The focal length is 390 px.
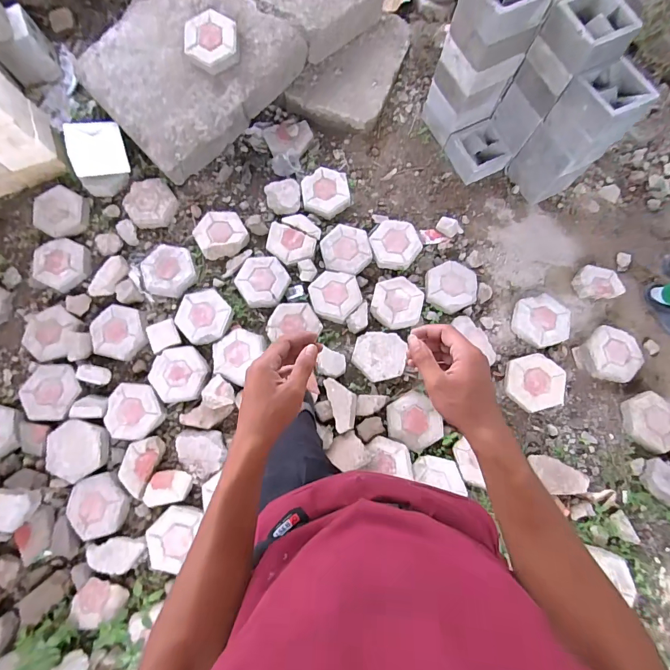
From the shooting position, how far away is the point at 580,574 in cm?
34.3

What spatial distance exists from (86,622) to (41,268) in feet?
4.21

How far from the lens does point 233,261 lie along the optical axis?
1589 mm

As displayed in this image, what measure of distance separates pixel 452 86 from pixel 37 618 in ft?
7.68

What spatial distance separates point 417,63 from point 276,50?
0.67m

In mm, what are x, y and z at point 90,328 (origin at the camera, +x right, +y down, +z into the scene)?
(-940, -25, 1490)

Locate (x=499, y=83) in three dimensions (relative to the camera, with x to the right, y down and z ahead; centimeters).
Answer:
(62.6, -95.7, 147.7)

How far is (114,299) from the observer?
1.57m

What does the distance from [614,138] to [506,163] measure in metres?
0.39

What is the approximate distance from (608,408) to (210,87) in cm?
195.5

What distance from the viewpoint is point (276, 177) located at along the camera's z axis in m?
1.68

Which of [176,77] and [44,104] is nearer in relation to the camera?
[176,77]

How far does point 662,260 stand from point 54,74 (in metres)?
2.76

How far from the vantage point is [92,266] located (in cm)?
158.6

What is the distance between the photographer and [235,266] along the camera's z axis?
1.57m

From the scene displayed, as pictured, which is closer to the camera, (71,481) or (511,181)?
(71,481)

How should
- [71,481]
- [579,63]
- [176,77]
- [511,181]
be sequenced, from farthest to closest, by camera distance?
[511,181] → [176,77] → [71,481] → [579,63]

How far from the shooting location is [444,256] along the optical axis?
1.64 m

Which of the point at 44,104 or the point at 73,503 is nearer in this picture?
the point at 73,503

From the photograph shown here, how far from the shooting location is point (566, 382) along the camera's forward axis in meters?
1.43

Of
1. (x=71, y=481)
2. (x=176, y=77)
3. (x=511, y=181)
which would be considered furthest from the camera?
(x=511, y=181)

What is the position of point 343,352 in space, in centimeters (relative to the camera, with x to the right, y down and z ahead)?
(3.5, 6.8, 153.8)

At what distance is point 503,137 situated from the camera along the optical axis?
1.60 m
